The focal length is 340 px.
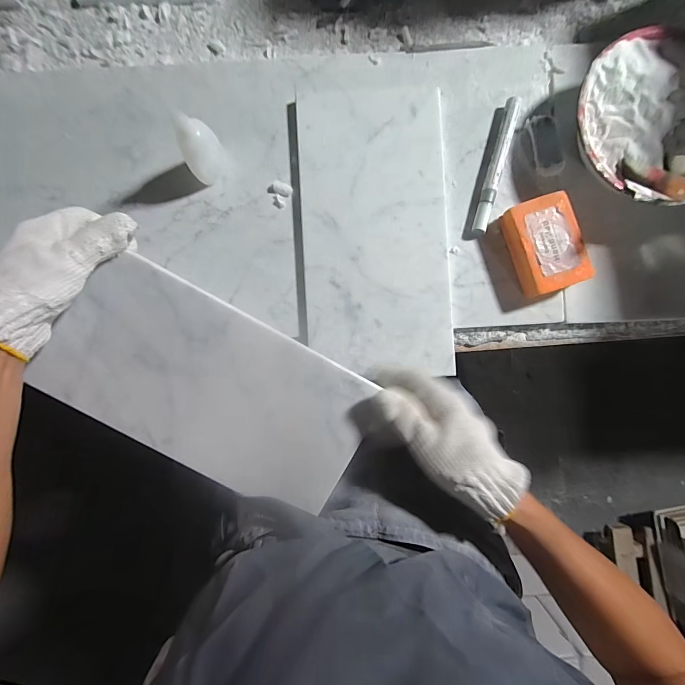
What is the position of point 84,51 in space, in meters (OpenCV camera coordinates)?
(-0.290, -0.327, 0.384)

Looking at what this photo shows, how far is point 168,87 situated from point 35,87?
15.3 centimetres

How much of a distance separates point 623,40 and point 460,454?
16.42 inches

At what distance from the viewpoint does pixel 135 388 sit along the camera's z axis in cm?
31.2

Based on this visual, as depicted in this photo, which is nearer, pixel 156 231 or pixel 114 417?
pixel 114 417

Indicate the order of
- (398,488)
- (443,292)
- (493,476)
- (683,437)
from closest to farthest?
(493,476) → (398,488) → (443,292) → (683,437)

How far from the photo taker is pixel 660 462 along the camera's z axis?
46.95 inches

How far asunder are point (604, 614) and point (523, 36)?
0.57 metres

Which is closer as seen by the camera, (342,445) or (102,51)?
(342,445)

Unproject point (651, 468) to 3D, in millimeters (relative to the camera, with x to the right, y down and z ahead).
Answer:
(1076, 439, 1189)

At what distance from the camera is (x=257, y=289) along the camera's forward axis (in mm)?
366

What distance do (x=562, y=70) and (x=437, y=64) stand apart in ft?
0.46

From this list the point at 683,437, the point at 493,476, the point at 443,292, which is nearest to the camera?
the point at 493,476

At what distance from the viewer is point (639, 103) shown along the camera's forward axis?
1.078 feet

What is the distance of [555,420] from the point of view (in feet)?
3.97

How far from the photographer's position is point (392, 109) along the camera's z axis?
1.188 feet

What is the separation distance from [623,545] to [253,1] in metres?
1.56

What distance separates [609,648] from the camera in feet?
0.88

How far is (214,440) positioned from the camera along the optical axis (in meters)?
0.32

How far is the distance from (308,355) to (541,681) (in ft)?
0.79

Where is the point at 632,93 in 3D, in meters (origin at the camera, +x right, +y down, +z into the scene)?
(0.278, -0.238, 0.328)

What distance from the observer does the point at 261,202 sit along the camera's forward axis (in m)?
0.37

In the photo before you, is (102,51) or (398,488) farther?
(102,51)
